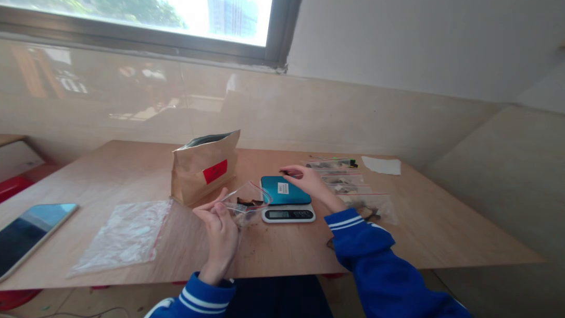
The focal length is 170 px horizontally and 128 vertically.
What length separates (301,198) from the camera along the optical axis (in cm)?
45.9

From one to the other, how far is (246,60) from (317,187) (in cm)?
50.6

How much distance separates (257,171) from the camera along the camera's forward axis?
58.1 centimetres

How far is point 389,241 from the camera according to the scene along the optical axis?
0.28 meters

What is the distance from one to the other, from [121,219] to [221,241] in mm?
258

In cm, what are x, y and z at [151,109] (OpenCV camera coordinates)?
(-176.0, -87.2, 206.5)

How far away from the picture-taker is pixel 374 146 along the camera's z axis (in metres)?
0.77

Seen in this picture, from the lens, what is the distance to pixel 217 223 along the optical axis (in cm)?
27.4

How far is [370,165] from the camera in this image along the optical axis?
0.72m

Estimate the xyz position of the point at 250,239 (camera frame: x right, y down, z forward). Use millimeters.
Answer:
(-70, 225, 362)

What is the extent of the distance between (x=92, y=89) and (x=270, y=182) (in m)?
1.87

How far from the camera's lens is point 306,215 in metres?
0.43

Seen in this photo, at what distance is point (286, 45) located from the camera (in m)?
0.45

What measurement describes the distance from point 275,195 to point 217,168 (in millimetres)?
183

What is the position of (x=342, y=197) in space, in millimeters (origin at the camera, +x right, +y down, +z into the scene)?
(162, 138, 477)

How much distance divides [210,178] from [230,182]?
11.4 cm

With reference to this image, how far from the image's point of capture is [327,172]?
22.71 inches

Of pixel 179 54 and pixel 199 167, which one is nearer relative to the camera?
pixel 199 167

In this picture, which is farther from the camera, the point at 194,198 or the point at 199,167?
the point at 194,198

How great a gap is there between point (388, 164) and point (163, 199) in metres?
0.81
